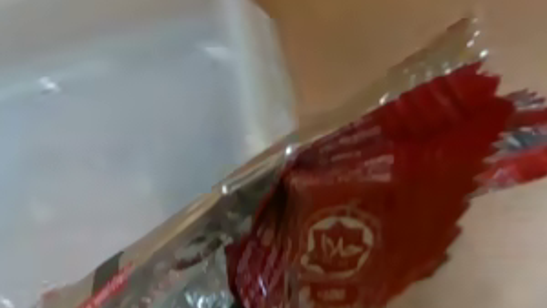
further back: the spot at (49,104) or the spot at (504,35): spot at (49,104)
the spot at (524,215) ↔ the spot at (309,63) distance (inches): 5.2
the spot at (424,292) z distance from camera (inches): 10.9
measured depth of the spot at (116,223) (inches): 12.9
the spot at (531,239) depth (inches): 10.6
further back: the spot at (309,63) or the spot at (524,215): spot at (309,63)
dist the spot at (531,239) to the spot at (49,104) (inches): 10.8
